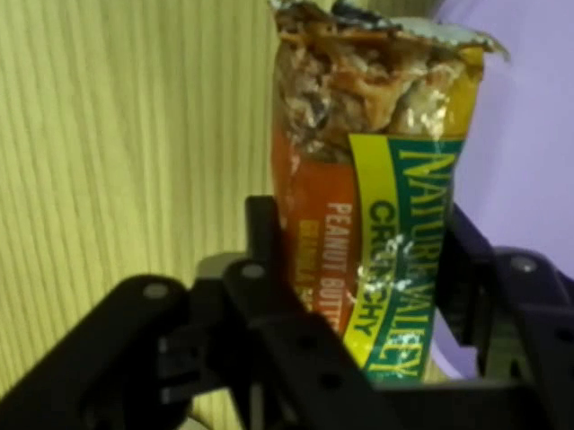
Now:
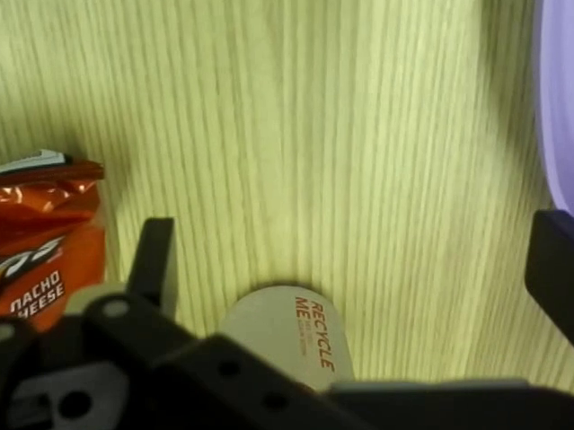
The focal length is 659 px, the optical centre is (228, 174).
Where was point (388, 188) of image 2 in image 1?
hidden
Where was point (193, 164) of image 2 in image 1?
[56, 285]
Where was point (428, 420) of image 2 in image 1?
on the gripper
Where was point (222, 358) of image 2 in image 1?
on the gripper
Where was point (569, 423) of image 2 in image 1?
on the gripper
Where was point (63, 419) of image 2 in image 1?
on the gripper
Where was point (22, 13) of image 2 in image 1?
out of view
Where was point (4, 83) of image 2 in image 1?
out of view
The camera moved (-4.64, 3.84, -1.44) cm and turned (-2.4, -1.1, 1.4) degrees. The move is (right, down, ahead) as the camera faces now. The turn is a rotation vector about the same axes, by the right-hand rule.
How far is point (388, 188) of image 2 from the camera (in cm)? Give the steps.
Match in image 1: hidden, so can't triangulate
Estimated depth ~ 27.8 cm
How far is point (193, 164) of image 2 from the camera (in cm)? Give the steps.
Match in image 1: (56, 285)
Lens distortion: small
Without the rotation = (56, 285) rotated by (2.4, 1.1, -1.4) degrees = (73, 260)
Disparity in x = 73 - 193 = -120 px
Pixels from centre = 73 - 228 = -155 px
Depth = (focal length * move right - pixels from centre * move ahead) / disparity = (659 * (-4.64) - (-155) * (-1.44)) / (-120) = (-3057.76 - 223.2) / (-120) = -3280.96 / (-120) = 27.3 cm
